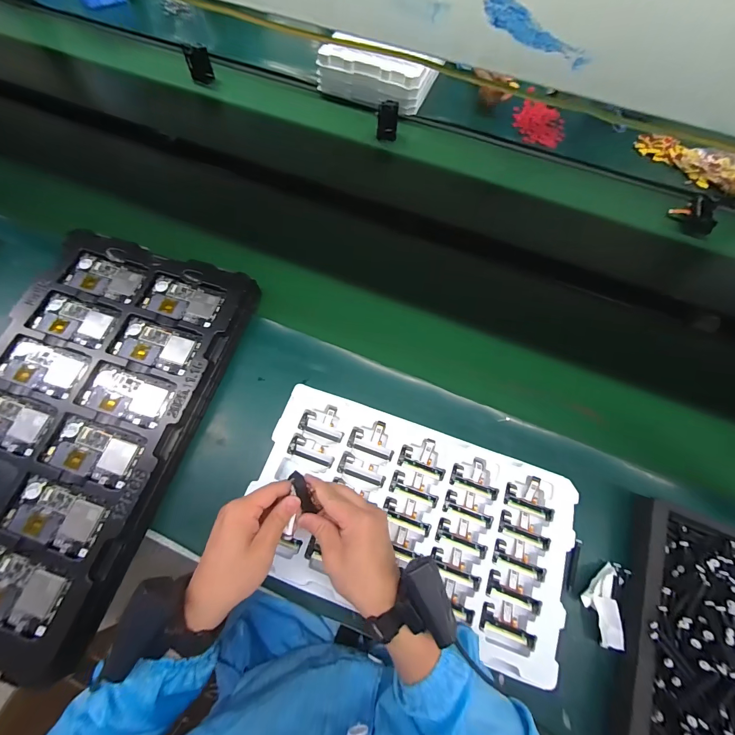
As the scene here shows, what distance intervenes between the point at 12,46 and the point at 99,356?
134.0cm

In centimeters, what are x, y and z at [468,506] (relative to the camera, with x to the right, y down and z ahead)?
(14.1, 19.5, 47.7)

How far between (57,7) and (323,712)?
1.735 m

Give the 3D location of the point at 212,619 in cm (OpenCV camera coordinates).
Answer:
(-14.1, 22.9, 30.9)

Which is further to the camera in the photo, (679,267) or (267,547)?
(679,267)

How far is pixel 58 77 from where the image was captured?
43.57 inches

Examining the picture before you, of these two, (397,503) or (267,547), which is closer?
(267,547)

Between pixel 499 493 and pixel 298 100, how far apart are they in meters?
0.970

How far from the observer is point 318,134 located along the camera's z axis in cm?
85.2

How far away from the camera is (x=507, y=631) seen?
1.384ft

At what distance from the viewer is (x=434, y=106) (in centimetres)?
84.5

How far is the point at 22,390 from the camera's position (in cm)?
49.1

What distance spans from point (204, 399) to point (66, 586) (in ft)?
0.868

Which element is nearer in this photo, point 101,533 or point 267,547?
point 267,547

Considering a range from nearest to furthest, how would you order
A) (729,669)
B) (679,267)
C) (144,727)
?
(144,727) → (729,669) → (679,267)

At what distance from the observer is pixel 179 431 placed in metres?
0.481

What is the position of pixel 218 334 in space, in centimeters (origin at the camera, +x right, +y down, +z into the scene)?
(-22.9, -5.1, 52.2)

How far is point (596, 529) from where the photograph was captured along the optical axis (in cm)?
47.2

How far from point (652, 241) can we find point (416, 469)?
0.677m

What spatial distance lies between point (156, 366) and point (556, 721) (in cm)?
68.5

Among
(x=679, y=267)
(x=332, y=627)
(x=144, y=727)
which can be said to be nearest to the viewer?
(x=144, y=727)

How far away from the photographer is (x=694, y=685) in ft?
1.215

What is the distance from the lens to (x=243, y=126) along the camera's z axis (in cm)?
92.8
